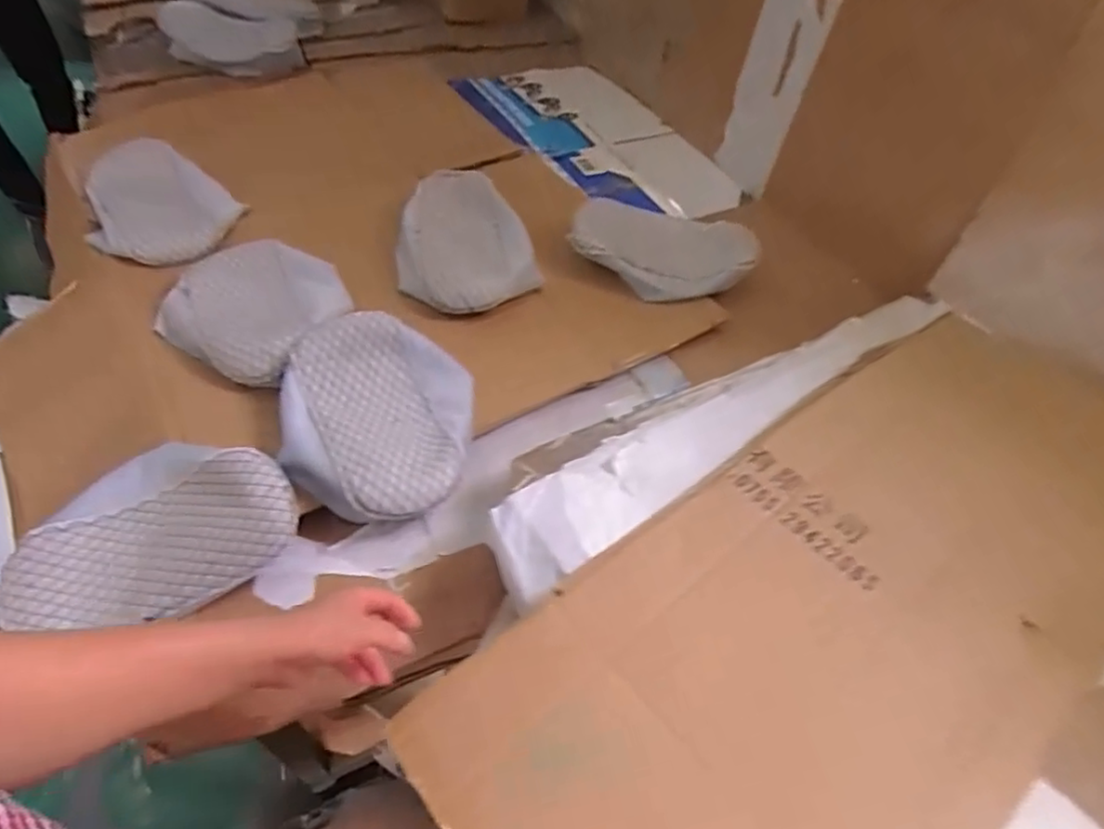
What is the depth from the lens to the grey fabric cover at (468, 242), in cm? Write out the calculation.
Edge pixels: (396, 268), (540, 269)
Real size across the view ≈ 23.4 cm
Apparent size = √((540 − 396)² + (269 − 268)²) = 144 px
Focal length ≈ 670 px
Depth = focal length × real size / apparent size = 670 × 23.4 / 144 = 108.9 cm
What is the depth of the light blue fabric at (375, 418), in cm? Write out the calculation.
Edge pixels: (371, 311), (371, 522)
Real size across the view ≈ 26.5 cm
Apparent size = 522 − 311 = 211 px
Depth = focal length × real size / apparent size = 670 × 26.5 / 211 = 84.1 cm
